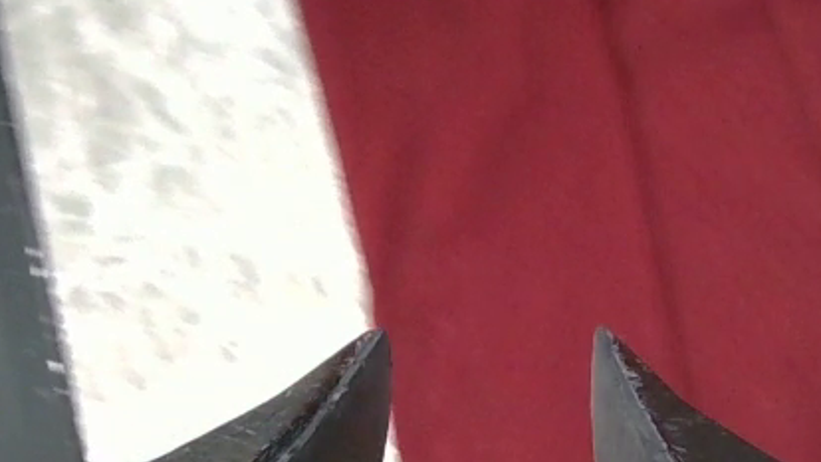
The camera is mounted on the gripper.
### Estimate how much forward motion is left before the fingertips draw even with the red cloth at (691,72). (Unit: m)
roughly 0.149 meters

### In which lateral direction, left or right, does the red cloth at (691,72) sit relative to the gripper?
right

